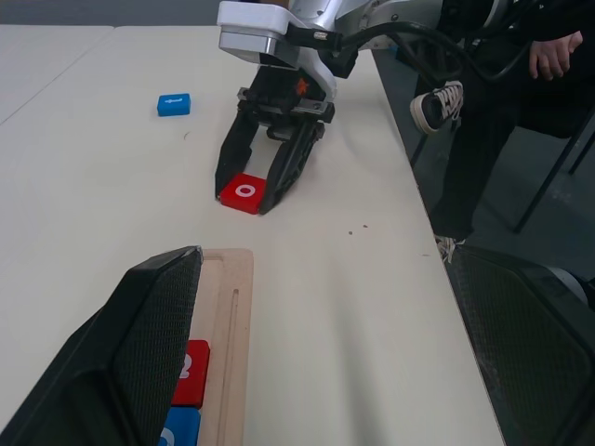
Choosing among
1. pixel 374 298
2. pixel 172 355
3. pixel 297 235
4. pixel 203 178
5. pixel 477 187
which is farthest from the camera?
pixel 477 187

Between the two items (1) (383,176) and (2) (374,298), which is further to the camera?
(1) (383,176)

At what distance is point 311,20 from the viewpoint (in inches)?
10.74

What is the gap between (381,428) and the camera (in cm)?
16.3

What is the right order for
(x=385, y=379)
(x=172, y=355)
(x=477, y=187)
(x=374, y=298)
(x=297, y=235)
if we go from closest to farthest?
(x=172, y=355) → (x=385, y=379) → (x=374, y=298) → (x=297, y=235) → (x=477, y=187)

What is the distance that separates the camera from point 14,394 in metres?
0.172

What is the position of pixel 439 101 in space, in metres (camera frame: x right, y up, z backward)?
(0.369, 0.316, -0.937)

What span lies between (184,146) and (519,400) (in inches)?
12.17

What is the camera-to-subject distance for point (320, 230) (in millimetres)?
252

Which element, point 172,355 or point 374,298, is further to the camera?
point 374,298

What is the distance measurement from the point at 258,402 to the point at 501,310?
5.04 inches

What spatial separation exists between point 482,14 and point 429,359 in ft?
0.841

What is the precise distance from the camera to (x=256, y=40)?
209 millimetres

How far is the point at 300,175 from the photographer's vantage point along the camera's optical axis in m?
0.296

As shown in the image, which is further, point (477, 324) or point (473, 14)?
point (473, 14)

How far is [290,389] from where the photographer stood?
0.175m

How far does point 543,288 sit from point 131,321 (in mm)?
77

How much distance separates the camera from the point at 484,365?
85mm

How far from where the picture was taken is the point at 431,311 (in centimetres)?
20.8

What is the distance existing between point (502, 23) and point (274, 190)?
0.721 ft

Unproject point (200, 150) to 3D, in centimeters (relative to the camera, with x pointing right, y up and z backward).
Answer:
(-8.3, 6.5, -32.0)

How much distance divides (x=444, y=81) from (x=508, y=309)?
25.8 cm

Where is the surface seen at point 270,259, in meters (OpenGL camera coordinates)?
(-0.016, -0.023, -0.233)
